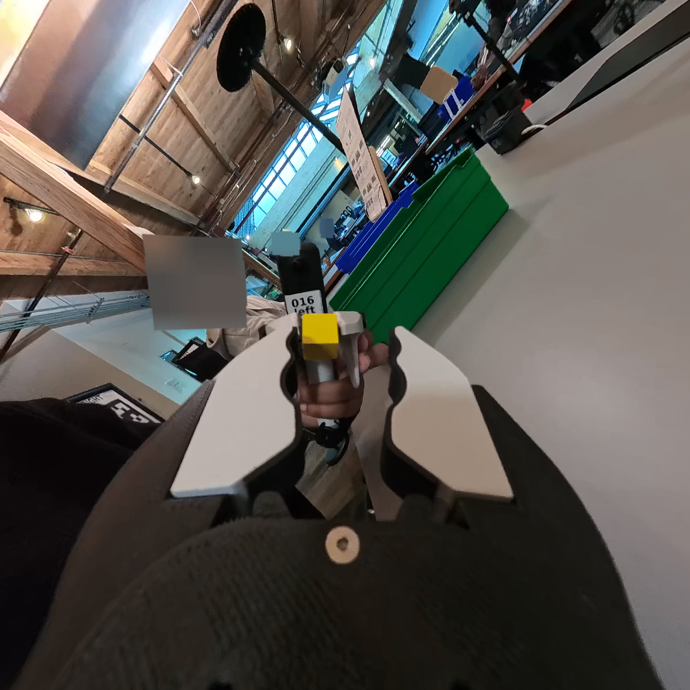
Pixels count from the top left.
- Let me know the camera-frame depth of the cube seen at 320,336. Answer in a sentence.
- As far as I can tell, the cube seen at 320,336 is 0.5 ft from the camera.
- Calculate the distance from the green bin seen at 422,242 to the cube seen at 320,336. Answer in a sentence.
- The distance from the green bin seen at 422,242 to the cube seen at 320,336 is 1.0 ft.
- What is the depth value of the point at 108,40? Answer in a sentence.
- The point at 108,40 is at a depth of 5.8 ft.
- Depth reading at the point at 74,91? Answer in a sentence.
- The depth of the point at 74,91 is 5.9 ft.
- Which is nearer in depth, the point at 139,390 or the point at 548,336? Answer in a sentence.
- Of the point at 548,336 and the point at 139,390, the one nearer the lens is the point at 548,336.
